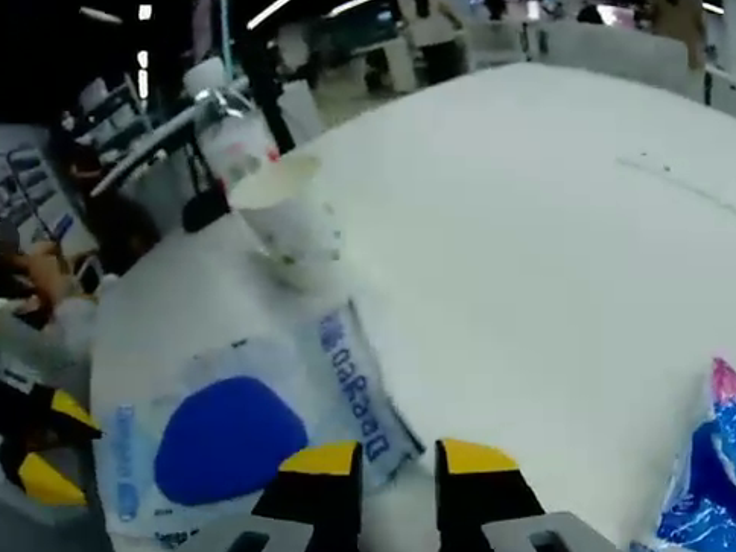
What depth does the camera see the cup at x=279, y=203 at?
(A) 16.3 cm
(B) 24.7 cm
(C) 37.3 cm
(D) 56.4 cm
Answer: (A) 16.3 cm
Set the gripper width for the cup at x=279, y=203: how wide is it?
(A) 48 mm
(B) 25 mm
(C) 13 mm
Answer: (A) 48 mm
